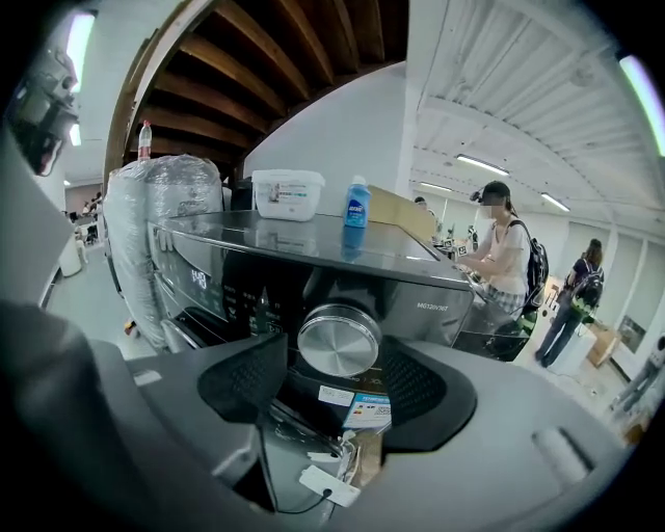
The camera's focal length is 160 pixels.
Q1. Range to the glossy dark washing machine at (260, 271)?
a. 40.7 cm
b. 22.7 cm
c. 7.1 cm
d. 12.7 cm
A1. d

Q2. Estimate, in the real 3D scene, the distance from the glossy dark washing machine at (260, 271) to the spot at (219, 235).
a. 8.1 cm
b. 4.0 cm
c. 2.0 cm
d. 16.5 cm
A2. a

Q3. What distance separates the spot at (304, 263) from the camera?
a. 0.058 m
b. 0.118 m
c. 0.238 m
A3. b

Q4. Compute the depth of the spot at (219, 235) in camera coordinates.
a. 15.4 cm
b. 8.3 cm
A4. a

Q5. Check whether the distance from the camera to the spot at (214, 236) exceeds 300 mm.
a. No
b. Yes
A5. a

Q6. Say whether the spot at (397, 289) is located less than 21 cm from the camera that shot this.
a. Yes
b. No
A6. a

